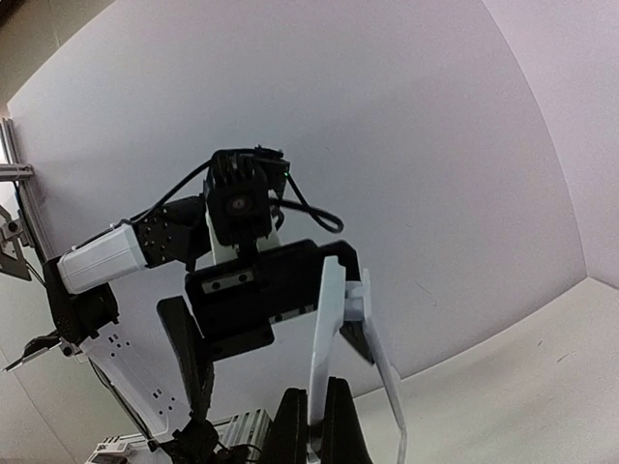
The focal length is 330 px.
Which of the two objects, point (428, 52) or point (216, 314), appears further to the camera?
point (428, 52)

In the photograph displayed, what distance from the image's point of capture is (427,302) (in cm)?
57.6

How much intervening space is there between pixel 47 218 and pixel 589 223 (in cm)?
115.8

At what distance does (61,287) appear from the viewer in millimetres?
365

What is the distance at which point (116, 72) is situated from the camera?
549 mm

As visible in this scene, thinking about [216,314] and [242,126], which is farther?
[242,126]

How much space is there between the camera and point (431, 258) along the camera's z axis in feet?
1.850

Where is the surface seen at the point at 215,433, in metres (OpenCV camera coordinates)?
(-0.142, 0.325, 0.459)

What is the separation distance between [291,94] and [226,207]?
415 millimetres

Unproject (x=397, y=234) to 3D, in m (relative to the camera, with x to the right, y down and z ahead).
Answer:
(0.164, 0.003, 0.562)

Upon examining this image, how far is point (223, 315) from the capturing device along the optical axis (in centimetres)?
23.1

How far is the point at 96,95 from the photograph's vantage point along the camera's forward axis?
1.837ft

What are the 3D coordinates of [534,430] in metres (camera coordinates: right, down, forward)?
(0.300, 0.256, 0.305)

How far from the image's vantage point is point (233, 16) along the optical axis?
519 mm

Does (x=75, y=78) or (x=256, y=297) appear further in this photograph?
(x=75, y=78)

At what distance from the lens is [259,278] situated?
0.228m

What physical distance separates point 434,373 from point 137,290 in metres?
0.597

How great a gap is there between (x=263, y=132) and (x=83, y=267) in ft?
1.173

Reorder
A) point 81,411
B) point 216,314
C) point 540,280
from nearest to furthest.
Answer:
point 216,314, point 540,280, point 81,411

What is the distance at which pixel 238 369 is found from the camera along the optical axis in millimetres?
628

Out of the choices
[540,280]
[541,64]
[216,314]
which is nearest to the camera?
[216,314]

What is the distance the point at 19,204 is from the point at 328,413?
845 millimetres

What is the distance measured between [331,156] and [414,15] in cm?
31.6
